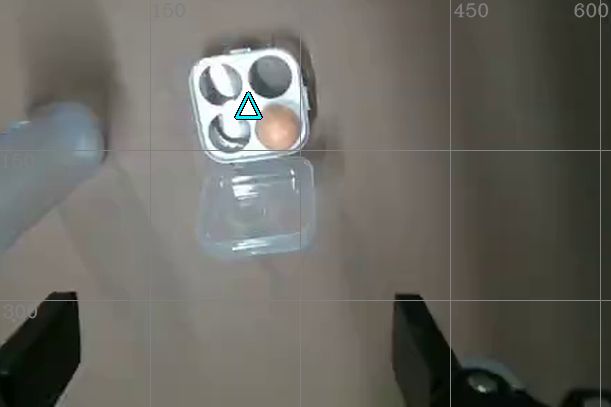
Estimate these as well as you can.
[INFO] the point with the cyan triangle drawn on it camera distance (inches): 19.8
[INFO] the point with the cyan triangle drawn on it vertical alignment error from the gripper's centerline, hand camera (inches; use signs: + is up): +1.1
